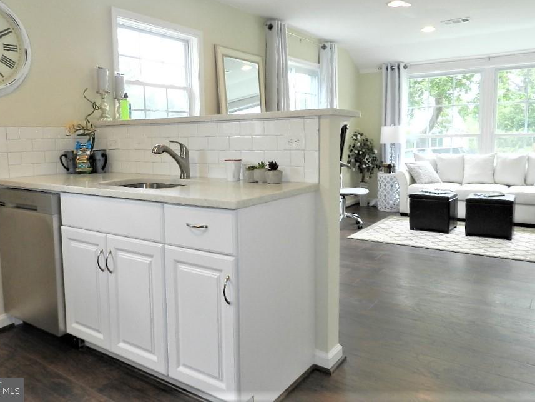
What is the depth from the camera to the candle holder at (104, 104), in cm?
282.5
